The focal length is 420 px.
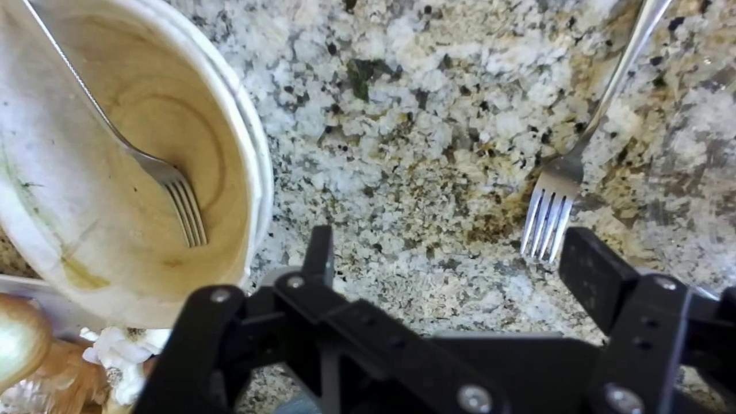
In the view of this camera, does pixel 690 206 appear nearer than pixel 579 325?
Yes

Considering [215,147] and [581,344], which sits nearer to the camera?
[581,344]

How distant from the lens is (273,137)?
29.7 centimetres

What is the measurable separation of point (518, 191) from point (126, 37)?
10.25 inches

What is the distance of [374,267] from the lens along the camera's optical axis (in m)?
0.33

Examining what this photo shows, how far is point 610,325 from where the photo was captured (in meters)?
0.13

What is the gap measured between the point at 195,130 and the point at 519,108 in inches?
8.30

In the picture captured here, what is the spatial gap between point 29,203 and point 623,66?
384mm

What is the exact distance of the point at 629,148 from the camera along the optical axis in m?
0.26

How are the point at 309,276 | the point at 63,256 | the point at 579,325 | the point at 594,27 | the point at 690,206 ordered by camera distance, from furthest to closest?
the point at 579,325
the point at 63,256
the point at 690,206
the point at 594,27
the point at 309,276

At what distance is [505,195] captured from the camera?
286 mm

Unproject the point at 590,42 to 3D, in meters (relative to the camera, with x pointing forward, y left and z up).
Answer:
(0.236, -0.123, 0.093)

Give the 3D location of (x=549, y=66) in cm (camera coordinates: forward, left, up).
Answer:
(24.5, -10.4, 8.3)

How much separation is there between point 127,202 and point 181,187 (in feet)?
0.19

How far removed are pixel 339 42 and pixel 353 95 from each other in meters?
0.03

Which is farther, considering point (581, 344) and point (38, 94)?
point (38, 94)

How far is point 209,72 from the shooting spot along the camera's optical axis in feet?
0.67

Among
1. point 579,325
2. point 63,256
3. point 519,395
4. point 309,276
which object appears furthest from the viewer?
point 579,325

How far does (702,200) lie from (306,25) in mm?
269

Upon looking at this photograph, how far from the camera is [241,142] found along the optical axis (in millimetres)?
210

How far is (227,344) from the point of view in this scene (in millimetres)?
94

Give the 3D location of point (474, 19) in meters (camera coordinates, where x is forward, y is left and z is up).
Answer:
(0.242, -0.059, 0.108)

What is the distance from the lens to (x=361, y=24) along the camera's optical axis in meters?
0.25
